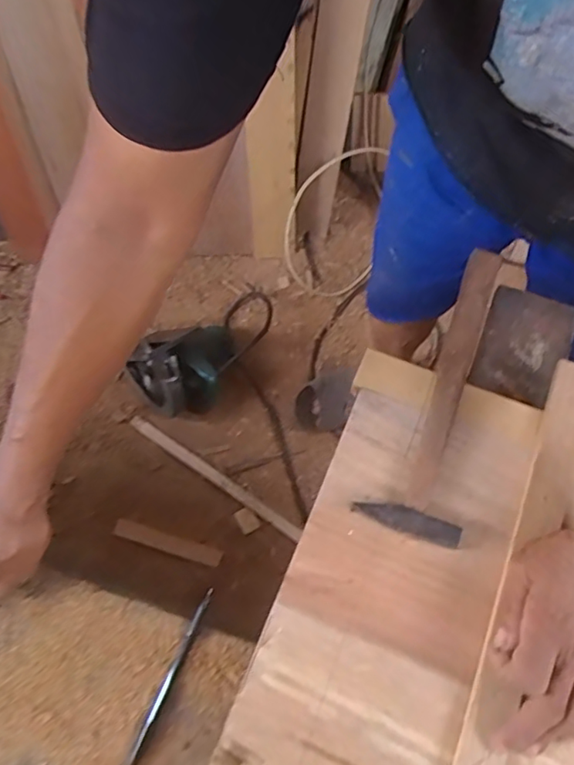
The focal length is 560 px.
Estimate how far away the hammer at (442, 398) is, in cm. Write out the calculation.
Edge pixels: (500, 257), (373, 520)
True size across the view: about 26.4 cm
Apparent size = sqrt((500 - 373)^2 + (520 - 257)^2) = 292 px
Distance = focal length * true size / apparent size = 560 * 26.4 / 292 = 50.6 cm
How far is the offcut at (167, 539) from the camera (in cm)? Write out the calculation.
Edge pixels: (114, 525), (220, 561)
True size across the view: about 22.5 cm
Apparent size = sqrt((220 - 114)^2 + (561 - 525)^2) = 112 px
Distance = focal length * true size / apparent size = 560 * 22.5 / 112 = 112.5 cm
